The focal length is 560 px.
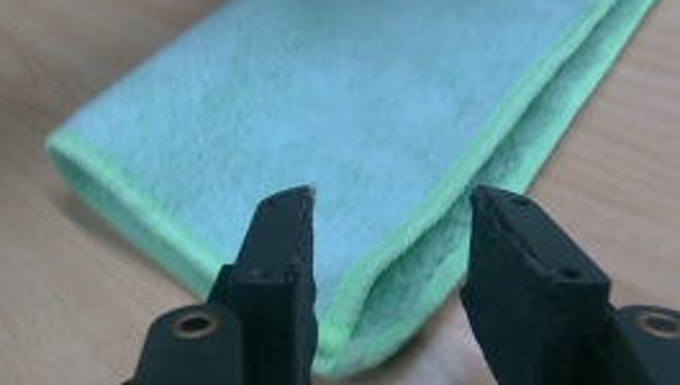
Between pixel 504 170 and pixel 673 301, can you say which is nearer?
pixel 673 301

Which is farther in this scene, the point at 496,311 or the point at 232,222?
the point at 232,222

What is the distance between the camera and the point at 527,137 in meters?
0.160

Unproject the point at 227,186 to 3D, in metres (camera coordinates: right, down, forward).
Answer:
(-0.033, -0.002, 0.165)

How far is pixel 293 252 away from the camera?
3.12 inches

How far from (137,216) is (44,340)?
0.040 metres

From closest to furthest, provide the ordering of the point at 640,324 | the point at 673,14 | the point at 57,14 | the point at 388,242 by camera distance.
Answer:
the point at 640,324, the point at 388,242, the point at 673,14, the point at 57,14

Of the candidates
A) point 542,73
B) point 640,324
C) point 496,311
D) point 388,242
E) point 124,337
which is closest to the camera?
point 640,324

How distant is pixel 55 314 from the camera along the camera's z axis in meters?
0.151

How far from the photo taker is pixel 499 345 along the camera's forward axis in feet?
0.285

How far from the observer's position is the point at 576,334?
71 millimetres

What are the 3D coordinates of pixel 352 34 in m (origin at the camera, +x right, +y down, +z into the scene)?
(0.005, -0.056, 0.200)

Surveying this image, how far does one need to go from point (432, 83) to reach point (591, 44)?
0.054 m

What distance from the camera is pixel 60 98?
0.710 feet

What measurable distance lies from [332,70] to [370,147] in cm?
3.7

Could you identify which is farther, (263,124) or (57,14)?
(57,14)

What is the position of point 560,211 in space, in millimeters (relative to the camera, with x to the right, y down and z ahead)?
(58, 5, 145)

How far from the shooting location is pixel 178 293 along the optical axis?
148 millimetres

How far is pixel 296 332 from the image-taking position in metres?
0.073

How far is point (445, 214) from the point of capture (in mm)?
133

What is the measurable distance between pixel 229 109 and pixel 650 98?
0.426 ft

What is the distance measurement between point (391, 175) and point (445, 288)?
4.5cm
